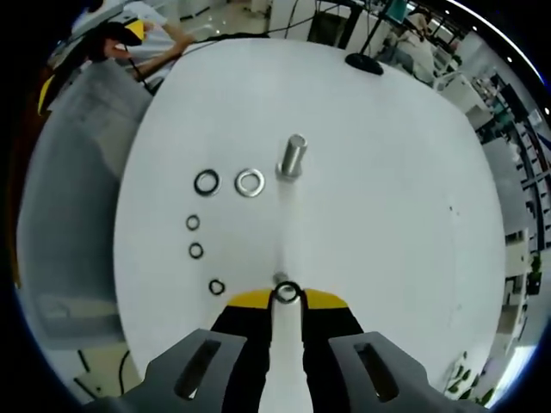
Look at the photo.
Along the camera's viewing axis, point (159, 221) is 18.8 centimeters out.
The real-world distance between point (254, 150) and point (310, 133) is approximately 8.4 centimeters.
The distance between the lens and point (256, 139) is 23.0 centimeters.
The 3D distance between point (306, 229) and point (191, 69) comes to 39.1 centimeters.
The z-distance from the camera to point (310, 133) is 24.2 centimeters.
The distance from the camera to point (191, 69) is 26.3 centimeters.
